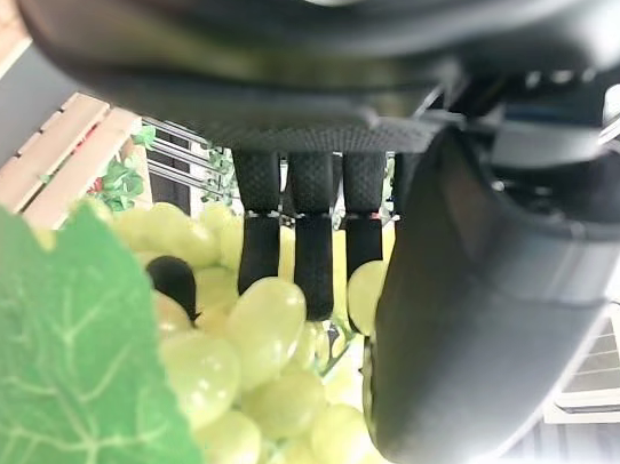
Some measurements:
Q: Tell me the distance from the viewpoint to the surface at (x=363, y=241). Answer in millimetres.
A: The depth is 139 millimetres.
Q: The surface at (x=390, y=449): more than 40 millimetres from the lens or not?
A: Yes.
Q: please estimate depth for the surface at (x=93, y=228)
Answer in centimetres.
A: It's about 10 centimetres away.
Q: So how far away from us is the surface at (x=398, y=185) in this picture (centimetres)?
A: The camera is 13 centimetres from the surface at (x=398, y=185).
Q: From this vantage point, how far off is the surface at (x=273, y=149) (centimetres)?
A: Looks like 10 centimetres.
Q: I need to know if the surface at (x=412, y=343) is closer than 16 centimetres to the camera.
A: Yes.
